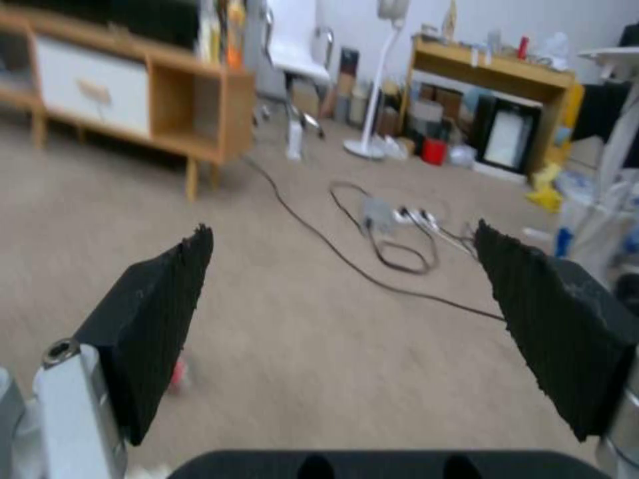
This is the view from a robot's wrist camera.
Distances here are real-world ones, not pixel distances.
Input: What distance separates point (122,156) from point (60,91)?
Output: 29.9 centimetres.
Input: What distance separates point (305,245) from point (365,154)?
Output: 135.7 centimetres.
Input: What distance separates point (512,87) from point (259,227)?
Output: 300.9 centimetres.
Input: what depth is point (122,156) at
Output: 149.1 centimetres.
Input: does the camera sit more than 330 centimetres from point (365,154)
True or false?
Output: False.
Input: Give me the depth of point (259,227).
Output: 121.3 centimetres.
